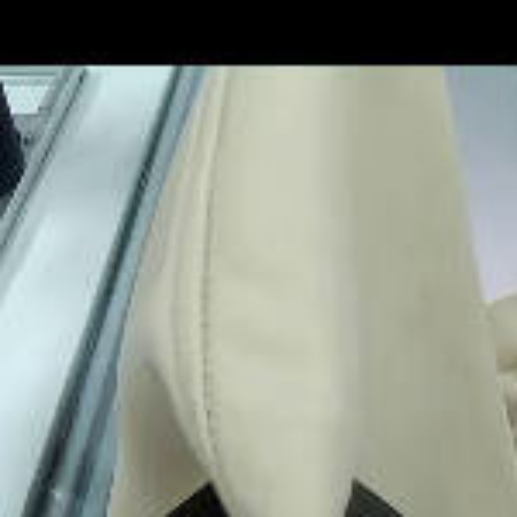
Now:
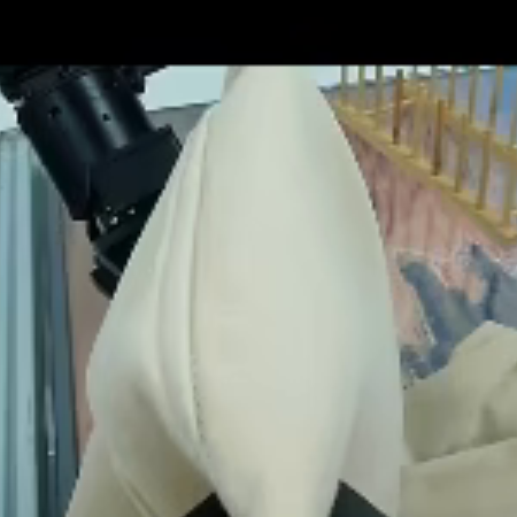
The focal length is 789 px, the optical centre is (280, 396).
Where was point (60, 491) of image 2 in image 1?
hidden
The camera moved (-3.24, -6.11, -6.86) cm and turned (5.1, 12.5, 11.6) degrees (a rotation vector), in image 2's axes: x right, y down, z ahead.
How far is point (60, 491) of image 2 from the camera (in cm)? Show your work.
Match in image 1: hidden, so can't triangulate
Depth ≈ 57.7 cm
